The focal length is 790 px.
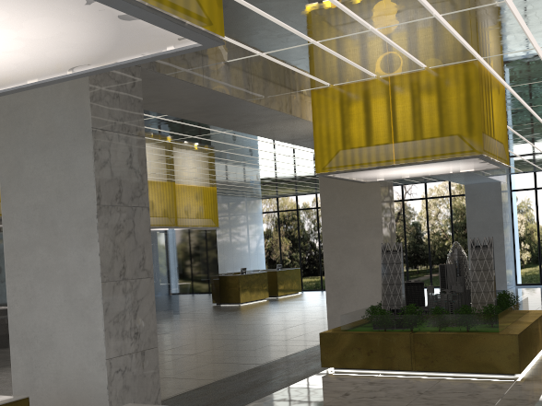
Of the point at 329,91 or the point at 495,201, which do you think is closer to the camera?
the point at 329,91

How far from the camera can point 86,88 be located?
1007cm

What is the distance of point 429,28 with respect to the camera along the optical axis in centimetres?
1341

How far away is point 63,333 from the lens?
10110mm

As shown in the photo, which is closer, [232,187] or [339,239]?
[339,239]

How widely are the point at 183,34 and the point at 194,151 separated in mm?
20024

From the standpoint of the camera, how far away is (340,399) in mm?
14288

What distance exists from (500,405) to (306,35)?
6531 millimetres

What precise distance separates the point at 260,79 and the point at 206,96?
6.07ft

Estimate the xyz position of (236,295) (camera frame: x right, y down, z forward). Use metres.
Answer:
(-1.69, 4.57, 40.08)

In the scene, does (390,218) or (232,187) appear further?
(232,187)

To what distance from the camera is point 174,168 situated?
2989 cm

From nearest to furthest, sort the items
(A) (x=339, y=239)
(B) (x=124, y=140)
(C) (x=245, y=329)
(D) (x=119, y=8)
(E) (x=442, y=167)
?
1. (D) (x=119, y=8)
2. (B) (x=124, y=140)
3. (E) (x=442, y=167)
4. (A) (x=339, y=239)
5. (C) (x=245, y=329)

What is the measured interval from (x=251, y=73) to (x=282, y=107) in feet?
5.23

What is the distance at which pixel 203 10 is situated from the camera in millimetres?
5525

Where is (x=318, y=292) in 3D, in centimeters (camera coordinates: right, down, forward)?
(264, 528, 4858)

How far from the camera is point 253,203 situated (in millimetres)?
50238

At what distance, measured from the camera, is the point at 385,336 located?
17.0m

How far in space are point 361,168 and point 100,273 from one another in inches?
321

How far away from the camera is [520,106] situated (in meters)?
22.6

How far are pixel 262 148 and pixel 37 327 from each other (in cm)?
1657

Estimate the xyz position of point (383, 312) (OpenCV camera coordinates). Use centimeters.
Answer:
(227, 233, 1774)

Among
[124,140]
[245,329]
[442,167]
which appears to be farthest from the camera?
[245,329]
